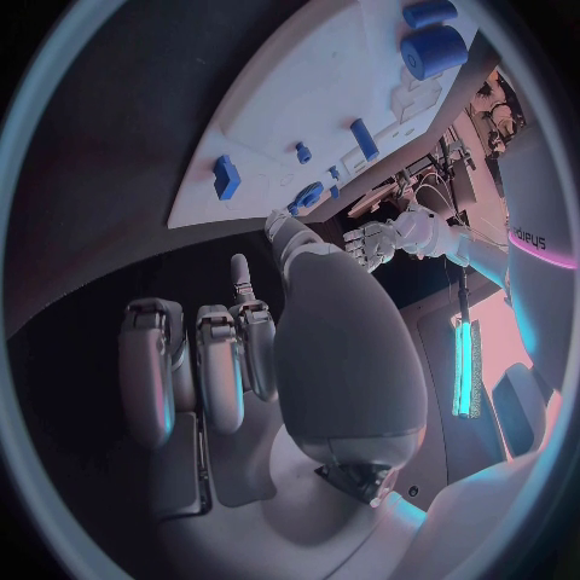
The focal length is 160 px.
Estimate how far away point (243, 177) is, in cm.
15.2
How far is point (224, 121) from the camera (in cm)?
7.8
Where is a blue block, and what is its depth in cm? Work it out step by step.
Pixel: (226, 181)
Edge pixels: (218, 159), (232, 196)
Size in pixels = sqrt((232 - 218)**2 + (196 - 159)**2) = 40 px
Real size ~ 2.7 cm
Depth = focal length * real size / size in pixels = 160 * 2.7 / 40 = 10.8 cm
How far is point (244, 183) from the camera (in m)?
0.16
